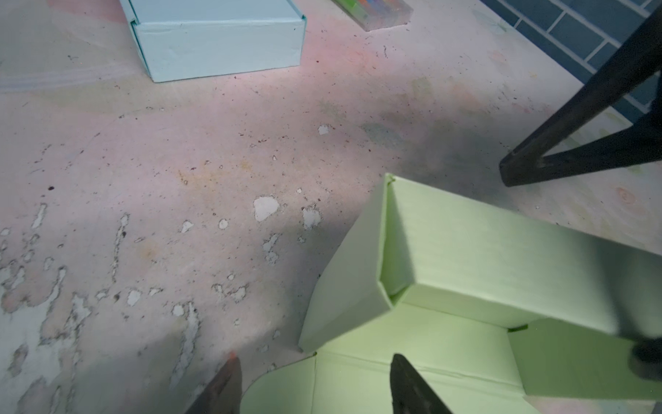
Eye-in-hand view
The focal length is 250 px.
Operator: Of the surface at (x=71, y=392) and the surface at (x=305, y=58), which lies nearer to the camera?
[A] the surface at (x=305, y=58)
[B] the surface at (x=71, y=392)
Robot: B
Operator: how far away is the base panel at (x=314, y=359) from the camera in this shot
[A] 14.0 centimetres
[B] 28.9 centimetres
Robot: A
Operator: Determine whether the surface at (x=384, y=252) or the surface at (x=121, y=164) is closer to the camera.
[A] the surface at (x=121, y=164)
[B] the surface at (x=384, y=252)
Robot: B
Operator: How far is the raised wall at (x=466, y=251) from me, looking through this camera?
[A] 1.8 centimetres
[B] 7.3 centimetres
[C] 3.6 centimetres
[D] 14.8 centimetres
Robot: B
